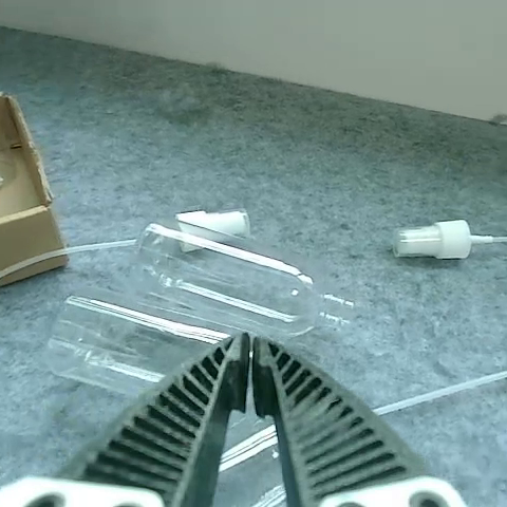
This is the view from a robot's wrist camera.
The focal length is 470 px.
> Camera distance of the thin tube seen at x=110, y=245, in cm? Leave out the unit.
28.0
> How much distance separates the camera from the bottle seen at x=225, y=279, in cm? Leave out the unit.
26.6
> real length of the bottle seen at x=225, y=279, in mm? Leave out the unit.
130
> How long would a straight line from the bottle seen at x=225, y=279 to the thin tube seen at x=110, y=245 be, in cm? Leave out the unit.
7.3
